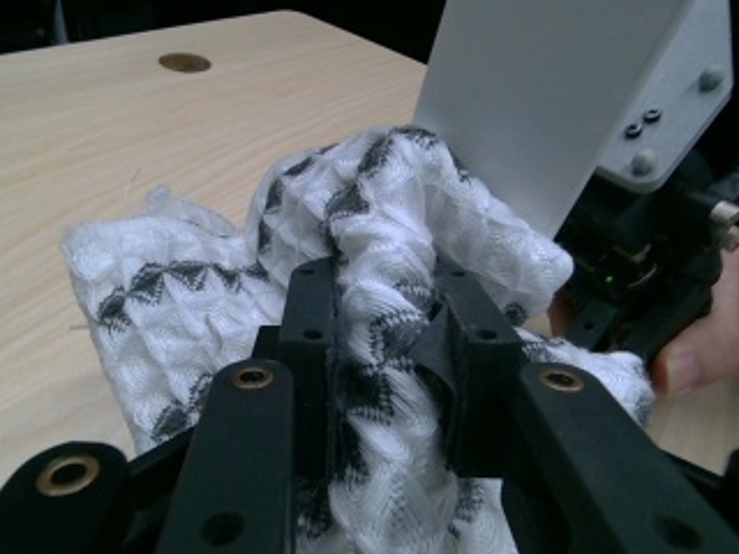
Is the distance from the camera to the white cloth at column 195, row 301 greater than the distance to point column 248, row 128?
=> No.
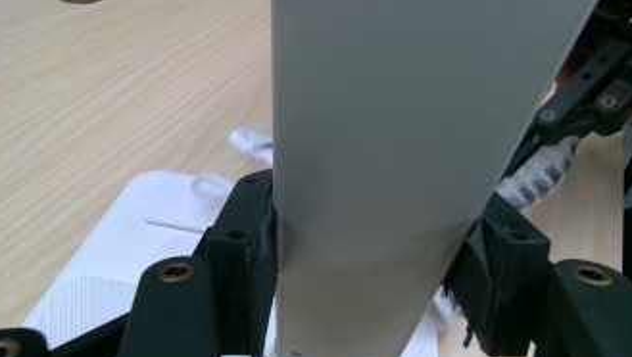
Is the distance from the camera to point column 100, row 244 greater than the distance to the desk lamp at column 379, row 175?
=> Yes.
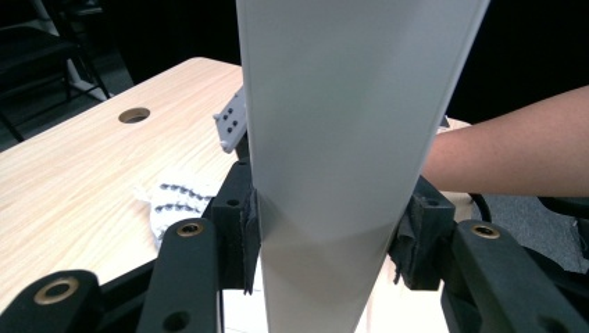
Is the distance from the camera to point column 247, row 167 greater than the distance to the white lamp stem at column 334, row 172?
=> Yes.
